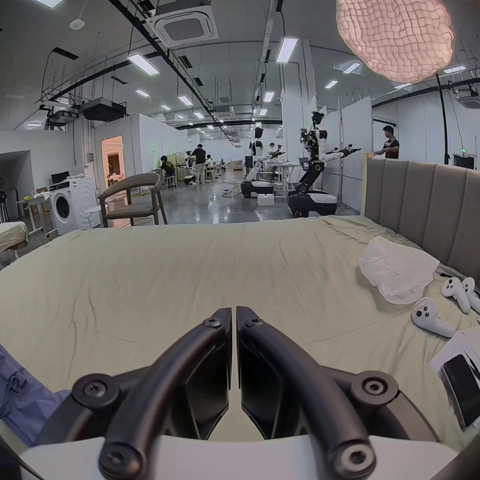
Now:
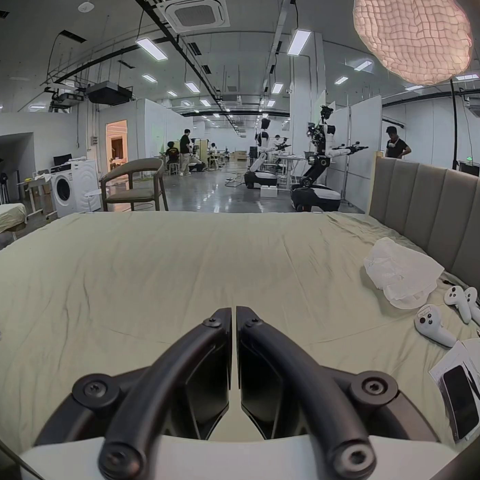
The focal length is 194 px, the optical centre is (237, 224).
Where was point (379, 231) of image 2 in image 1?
[374, 231]
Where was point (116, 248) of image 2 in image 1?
[119, 262]
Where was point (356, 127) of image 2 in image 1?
[348, 130]
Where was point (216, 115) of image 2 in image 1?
[209, 126]
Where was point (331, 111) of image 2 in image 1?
[321, 115]
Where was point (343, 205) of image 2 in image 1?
[340, 208]
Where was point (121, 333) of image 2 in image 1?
[127, 340]
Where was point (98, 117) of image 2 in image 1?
[93, 133]
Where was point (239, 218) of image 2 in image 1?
[236, 227]
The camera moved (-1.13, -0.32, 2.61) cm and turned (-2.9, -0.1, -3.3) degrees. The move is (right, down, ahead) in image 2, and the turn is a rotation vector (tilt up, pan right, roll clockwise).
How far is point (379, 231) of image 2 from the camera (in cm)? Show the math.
Match in image 1: (374, 231)
Lens distortion: too large to triangulate
Depth by eye ~ 75.7 cm
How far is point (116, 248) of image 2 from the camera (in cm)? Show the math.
Match in image 1: (119, 262)
Lens distortion: too large to triangulate
Depth by eye ~ 61.2 cm
